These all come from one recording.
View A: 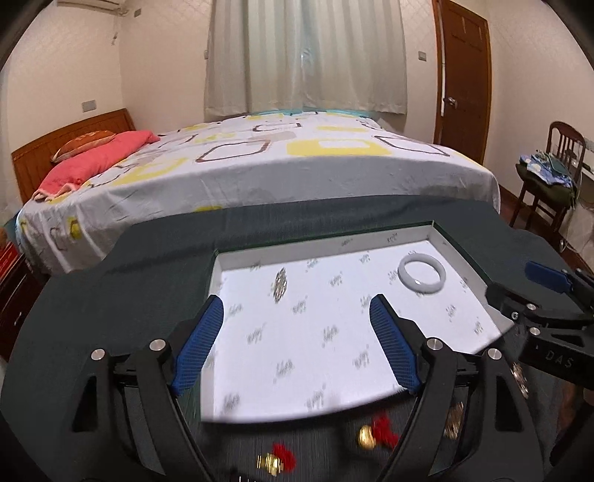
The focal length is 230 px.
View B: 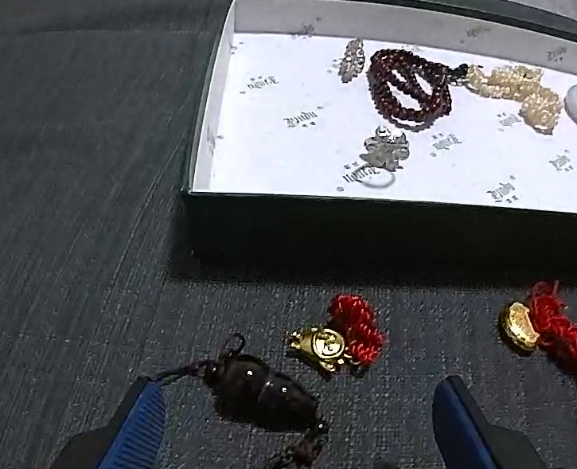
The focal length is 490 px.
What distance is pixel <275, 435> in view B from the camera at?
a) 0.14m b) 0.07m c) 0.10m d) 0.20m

a) 0.14m

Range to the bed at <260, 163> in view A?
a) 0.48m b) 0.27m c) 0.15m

a) 0.48m

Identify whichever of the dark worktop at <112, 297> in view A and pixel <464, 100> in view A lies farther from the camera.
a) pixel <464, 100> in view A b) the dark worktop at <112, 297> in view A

a) pixel <464, 100> in view A

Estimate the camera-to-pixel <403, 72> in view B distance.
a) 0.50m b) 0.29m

b) 0.29m

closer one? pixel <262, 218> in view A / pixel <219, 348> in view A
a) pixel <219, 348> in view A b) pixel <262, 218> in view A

a) pixel <219, 348> in view A

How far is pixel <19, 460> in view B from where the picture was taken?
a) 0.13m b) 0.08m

a) 0.13m

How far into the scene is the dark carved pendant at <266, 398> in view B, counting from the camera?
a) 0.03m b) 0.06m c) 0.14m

c) 0.14m

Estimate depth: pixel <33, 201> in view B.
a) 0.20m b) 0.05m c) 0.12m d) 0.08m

a) 0.20m

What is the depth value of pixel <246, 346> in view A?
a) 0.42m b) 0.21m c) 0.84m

b) 0.21m

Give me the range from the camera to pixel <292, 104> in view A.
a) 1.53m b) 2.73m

a) 1.53m

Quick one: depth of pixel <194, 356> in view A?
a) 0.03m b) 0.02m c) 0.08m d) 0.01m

c) 0.08m

